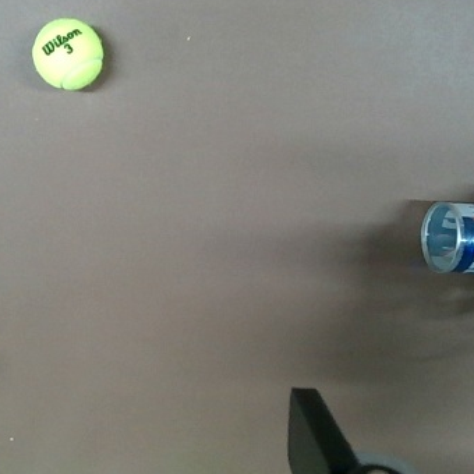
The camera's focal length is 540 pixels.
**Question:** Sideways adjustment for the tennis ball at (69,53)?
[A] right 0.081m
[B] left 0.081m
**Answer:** [B] left 0.081m

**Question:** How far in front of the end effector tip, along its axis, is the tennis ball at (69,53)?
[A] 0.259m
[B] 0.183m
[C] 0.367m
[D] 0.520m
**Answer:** [C] 0.367m

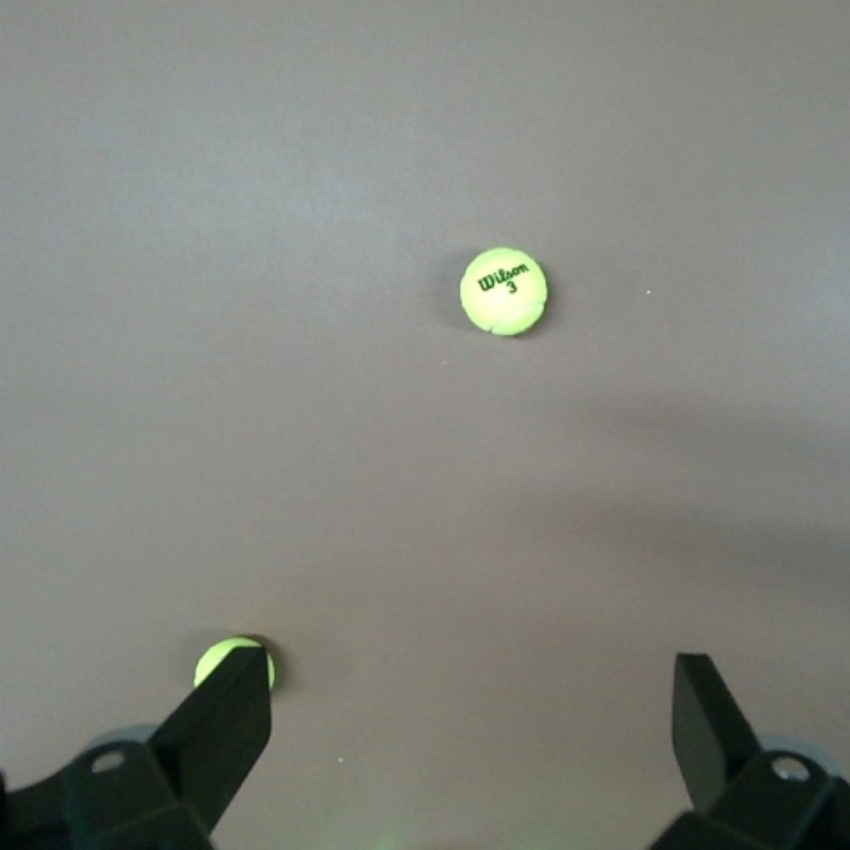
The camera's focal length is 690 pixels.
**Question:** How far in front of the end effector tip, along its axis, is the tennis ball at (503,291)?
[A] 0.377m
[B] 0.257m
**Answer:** [A] 0.377m

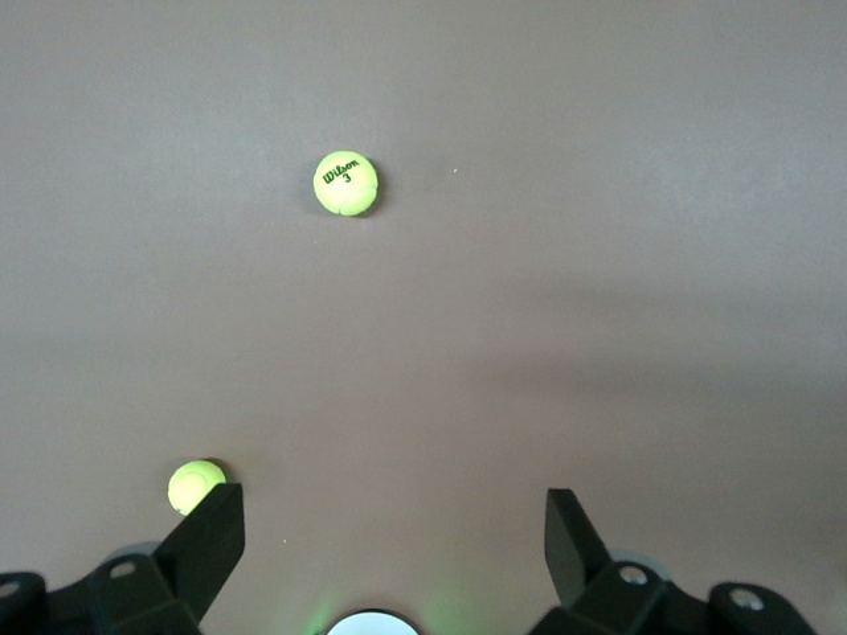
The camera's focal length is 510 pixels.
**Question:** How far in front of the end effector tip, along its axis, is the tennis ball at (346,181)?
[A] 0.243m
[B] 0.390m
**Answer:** [B] 0.390m

